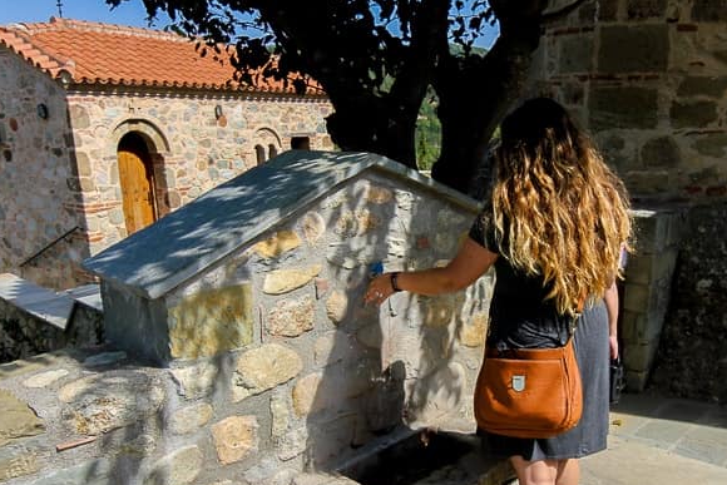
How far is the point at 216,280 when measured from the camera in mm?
1984

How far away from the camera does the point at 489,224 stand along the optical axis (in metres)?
1.92

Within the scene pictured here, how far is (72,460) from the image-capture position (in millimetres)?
1802

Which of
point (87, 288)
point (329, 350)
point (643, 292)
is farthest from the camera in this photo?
point (87, 288)

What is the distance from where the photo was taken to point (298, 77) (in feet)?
16.0

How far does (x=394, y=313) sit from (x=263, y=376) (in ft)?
1.94

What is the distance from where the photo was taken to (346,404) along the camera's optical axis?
236 cm

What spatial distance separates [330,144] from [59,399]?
16.9 metres

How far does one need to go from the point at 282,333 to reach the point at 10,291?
215 inches

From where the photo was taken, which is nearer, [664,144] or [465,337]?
[465,337]

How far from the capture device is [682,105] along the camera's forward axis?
422 centimetres

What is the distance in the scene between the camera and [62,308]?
6012 mm

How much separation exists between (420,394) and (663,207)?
2547mm

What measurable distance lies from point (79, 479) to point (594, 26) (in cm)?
408

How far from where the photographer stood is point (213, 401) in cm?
202

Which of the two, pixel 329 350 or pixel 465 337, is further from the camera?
pixel 465 337

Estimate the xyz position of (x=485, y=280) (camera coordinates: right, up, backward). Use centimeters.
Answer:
(55, -17, -298)

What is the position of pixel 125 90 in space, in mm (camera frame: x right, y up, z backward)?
(-4214, 2688, -13242)

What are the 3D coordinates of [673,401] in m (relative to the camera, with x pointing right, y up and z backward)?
(1.84, -0.94, -3.72)

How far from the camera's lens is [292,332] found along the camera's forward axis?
218 cm

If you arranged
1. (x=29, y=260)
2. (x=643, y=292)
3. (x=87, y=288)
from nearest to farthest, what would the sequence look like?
(x=643, y=292)
(x=87, y=288)
(x=29, y=260)

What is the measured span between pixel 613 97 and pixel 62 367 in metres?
3.78
